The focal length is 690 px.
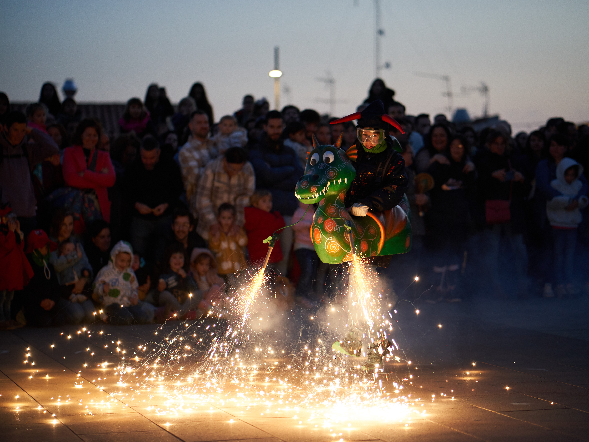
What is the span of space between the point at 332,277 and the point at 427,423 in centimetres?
210

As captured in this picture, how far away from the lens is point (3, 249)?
769 cm

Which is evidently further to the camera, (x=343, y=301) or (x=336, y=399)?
(x=343, y=301)

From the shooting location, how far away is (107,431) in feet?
13.0

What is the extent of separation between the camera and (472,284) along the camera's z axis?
33.1 feet

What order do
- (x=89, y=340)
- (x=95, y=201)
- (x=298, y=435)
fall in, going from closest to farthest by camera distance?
(x=298, y=435) < (x=89, y=340) < (x=95, y=201)

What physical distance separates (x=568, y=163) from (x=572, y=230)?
103cm

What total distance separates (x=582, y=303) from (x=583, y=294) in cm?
87

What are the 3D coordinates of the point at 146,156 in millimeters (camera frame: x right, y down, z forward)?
(-1899, -831, 8861)

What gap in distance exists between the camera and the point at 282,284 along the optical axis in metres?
8.61

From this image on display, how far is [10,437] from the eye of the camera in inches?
152

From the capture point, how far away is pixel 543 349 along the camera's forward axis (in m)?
6.62

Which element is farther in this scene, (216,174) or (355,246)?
(216,174)

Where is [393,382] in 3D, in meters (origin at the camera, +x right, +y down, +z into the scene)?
(0.76, 1.23, 5.28)

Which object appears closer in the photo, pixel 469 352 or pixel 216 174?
pixel 469 352

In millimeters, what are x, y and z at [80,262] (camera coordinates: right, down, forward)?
(-2520, 485, 8138)

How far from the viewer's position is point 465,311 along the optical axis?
8.85 m

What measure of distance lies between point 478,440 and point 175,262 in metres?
5.20

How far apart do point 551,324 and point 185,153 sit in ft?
16.6

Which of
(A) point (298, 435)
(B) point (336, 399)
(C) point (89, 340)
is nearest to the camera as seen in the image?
(A) point (298, 435)

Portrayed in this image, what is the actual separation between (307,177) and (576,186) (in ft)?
22.2

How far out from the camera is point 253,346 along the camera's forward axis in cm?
667

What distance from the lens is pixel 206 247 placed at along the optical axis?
9.02 meters
